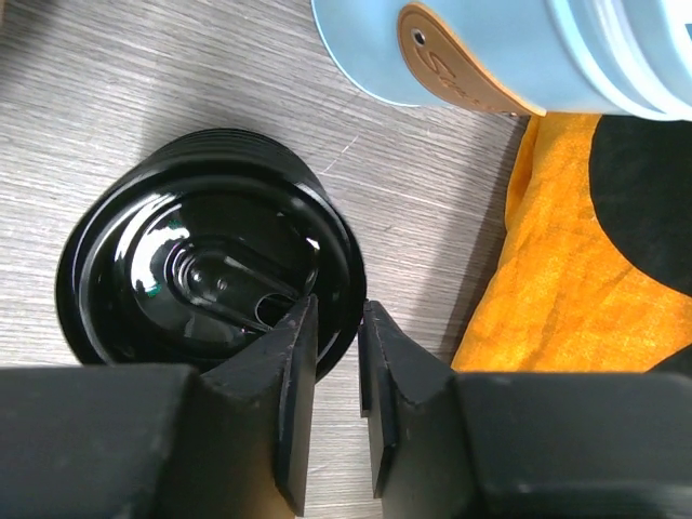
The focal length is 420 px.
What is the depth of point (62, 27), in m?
0.16
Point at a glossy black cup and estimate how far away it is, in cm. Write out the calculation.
Pixel: (196, 253)
Edge pixels: (68, 240), (361, 259)
Apparent size = sqrt((361 - 68)^2 + (259 - 240)^2) = 294 px
Real size ≈ 8.6 cm
Depth = focal length * real size / apparent size = 420 * 8.6 / 294 = 12.3 cm
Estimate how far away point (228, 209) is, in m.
0.13
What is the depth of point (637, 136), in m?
0.18
